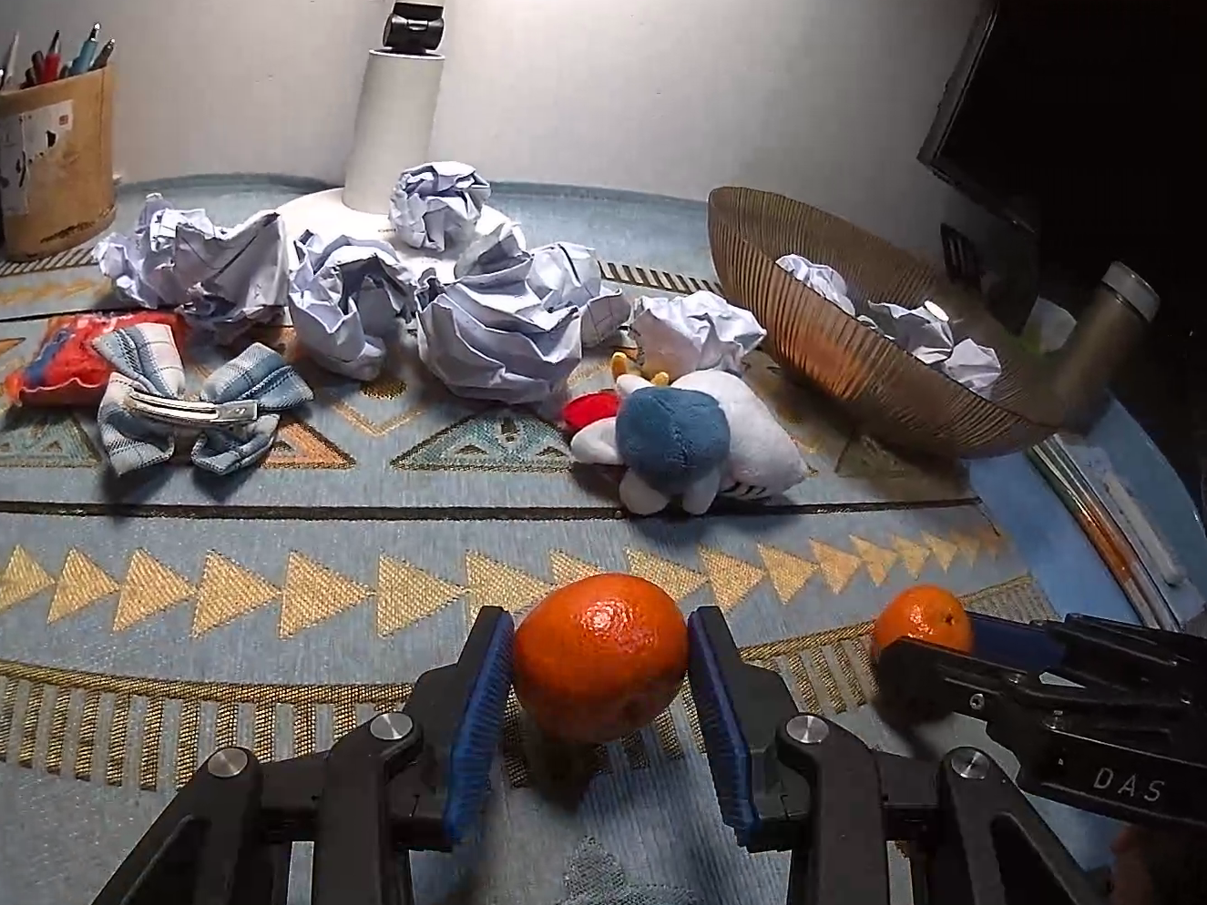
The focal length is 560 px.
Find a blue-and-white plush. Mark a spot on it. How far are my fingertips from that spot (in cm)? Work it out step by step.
Where the fingertips would meet: at (594, 623), depth ~ 13.1 cm
Blue-and-white plush: at (700, 439), depth ~ 18.0 cm
Ahead = object depth - fingertip depth = 18.0 - 13.1 = 4.9 cm
Right of the fingertips ~ 3.5 cm
Down from the fingertips ~ -4.7 cm
Total distance = sqrt(ahead**2 + right**2 + down**2) = sqrt(4.9**2 + 3.5**2 + (-4.7)**2) = 7.6 cm
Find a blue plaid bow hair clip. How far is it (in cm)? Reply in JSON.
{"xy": [144, 406], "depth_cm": 13.6}
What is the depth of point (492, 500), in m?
0.186
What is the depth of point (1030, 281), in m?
0.391
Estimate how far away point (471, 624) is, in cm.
15.1
